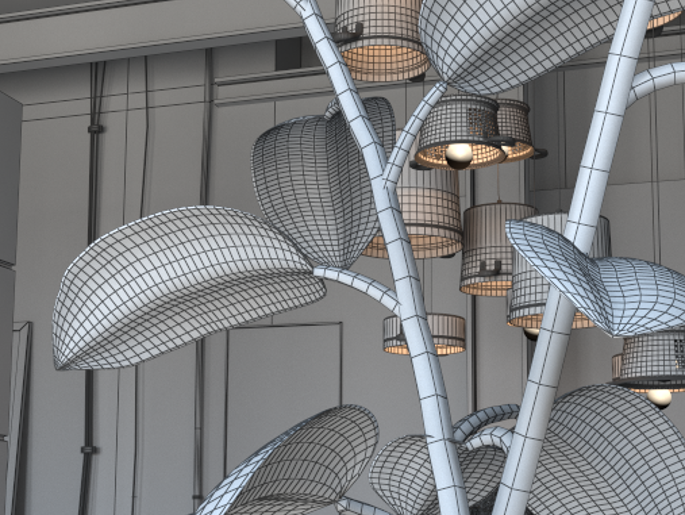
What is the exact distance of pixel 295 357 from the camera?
22.7ft

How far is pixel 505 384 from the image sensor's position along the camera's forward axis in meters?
5.90

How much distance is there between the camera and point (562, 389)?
20.5 ft

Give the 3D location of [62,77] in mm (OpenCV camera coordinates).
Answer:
(-1800, -1151, 7807)

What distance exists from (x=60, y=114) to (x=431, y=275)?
276 centimetres

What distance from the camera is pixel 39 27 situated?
7156mm

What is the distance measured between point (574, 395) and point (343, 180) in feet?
0.68

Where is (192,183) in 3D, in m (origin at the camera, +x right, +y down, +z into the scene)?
(-0.92, -0.45, 7.37)

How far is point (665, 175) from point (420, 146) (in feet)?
9.95

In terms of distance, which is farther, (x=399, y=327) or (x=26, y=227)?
(x=26, y=227)

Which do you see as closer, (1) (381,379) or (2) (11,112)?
(2) (11,112)

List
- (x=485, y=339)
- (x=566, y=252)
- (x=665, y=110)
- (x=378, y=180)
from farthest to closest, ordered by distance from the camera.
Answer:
(x=665, y=110)
(x=485, y=339)
(x=378, y=180)
(x=566, y=252)

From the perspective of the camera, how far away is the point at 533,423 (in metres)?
0.36

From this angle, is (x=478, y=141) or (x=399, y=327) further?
(x=399, y=327)

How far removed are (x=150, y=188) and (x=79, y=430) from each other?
1552mm

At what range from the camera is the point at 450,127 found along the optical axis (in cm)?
379

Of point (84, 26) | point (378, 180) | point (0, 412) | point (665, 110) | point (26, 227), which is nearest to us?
point (378, 180)

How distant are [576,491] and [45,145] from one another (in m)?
7.55

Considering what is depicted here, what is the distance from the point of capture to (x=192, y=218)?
0.47 m

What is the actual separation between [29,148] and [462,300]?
3.10m

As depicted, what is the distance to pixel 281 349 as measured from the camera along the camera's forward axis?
22.8 feet

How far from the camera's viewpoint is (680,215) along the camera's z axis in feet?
20.6

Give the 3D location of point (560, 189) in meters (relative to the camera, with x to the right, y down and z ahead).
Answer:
(1.17, -0.36, 6.49)
